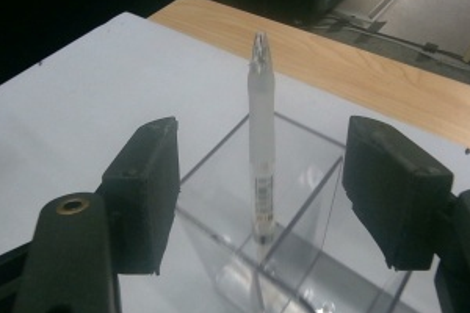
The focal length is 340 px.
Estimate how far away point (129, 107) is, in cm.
31.4
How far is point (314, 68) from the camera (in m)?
0.358
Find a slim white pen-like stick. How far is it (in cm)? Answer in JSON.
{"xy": [262, 77], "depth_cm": 13.9}
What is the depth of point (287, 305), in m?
0.116
